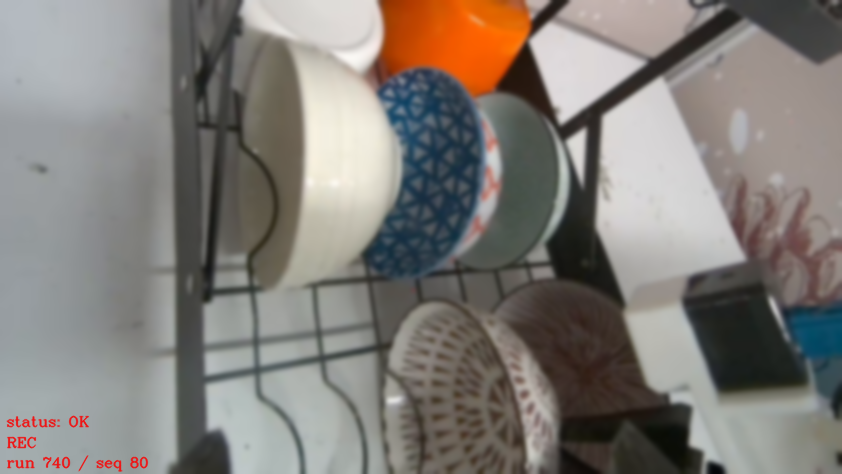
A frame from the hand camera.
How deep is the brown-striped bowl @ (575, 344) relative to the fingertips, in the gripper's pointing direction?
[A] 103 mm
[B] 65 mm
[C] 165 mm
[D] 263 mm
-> [C]
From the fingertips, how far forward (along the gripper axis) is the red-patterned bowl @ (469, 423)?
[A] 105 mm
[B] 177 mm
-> [A]
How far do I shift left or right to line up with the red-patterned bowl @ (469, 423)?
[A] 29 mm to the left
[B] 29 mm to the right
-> [B]
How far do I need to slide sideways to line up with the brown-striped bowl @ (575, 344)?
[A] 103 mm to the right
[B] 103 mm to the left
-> [A]
